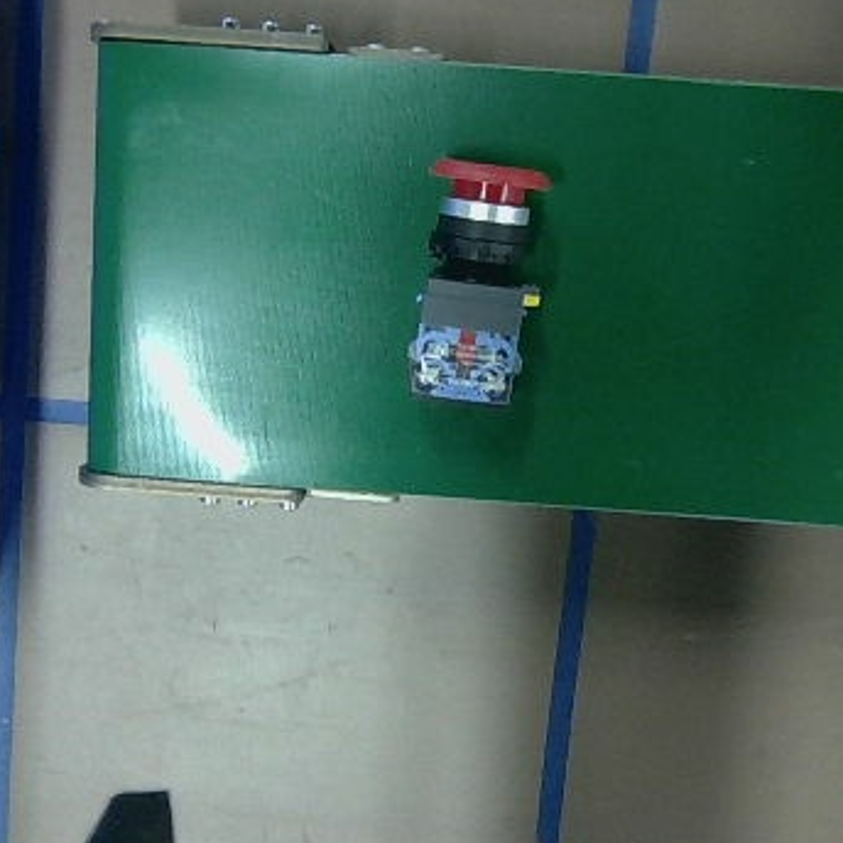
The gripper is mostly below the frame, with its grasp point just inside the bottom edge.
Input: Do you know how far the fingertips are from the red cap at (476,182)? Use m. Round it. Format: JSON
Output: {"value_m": 0.26}
